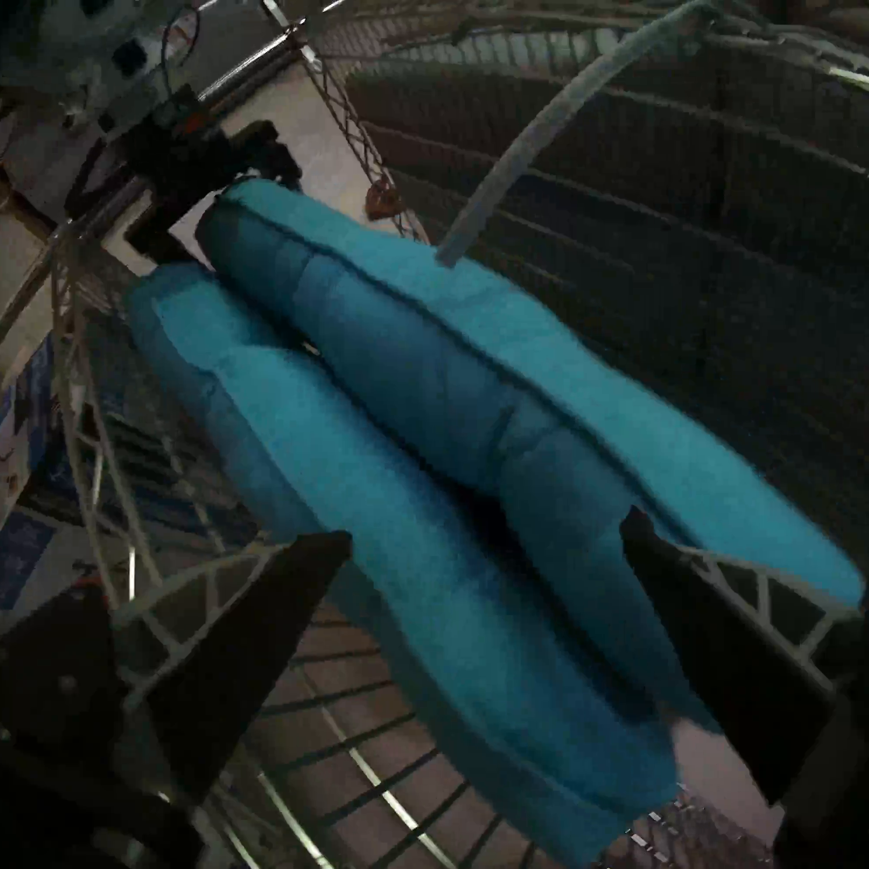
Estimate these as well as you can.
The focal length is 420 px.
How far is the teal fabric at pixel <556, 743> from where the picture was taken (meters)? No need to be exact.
~0.15 m.
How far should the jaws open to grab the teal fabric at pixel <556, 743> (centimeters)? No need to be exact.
~8 cm.
